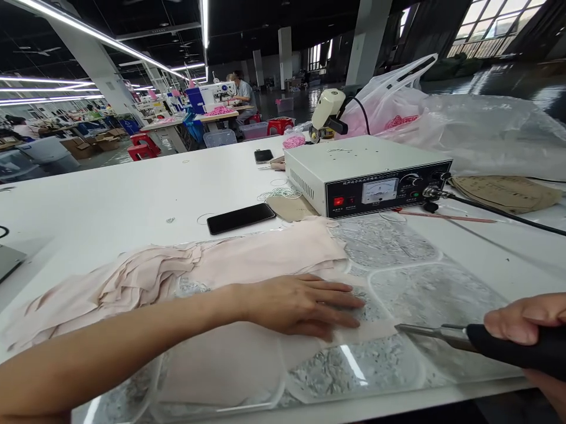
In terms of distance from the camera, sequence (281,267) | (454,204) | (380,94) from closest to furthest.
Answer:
1. (281,267)
2. (454,204)
3. (380,94)

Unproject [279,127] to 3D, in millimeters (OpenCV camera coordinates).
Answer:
(-89, -1986, 3303)

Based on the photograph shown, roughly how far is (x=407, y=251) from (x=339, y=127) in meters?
0.599

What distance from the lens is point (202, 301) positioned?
0.625 ft

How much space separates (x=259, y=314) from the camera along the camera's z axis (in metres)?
0.201

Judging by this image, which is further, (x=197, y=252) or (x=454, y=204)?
(x=454, y=204)

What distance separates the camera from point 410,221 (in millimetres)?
435

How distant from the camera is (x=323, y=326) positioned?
0.755 ft

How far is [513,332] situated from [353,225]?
26.3cm

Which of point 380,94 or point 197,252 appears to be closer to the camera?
point 197,252

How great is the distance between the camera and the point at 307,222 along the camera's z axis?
422 mm

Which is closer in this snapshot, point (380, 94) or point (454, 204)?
point (454, 204)

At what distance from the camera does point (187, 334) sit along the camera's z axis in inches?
6.77

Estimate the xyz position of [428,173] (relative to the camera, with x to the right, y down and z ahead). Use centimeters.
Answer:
(29.1, -10.5, 43.5)

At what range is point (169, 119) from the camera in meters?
2.561

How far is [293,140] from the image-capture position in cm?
86.5

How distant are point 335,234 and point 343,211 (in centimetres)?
7.1

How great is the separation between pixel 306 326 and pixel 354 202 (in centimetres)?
30.4

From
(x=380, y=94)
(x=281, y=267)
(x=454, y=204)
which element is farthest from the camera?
(x=380, y=94)

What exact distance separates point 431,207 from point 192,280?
0.531 m

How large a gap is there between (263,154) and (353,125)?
0.389m

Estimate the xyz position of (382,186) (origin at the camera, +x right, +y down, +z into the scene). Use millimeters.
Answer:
(193, -70, 412)

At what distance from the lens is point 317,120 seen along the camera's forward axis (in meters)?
0.801
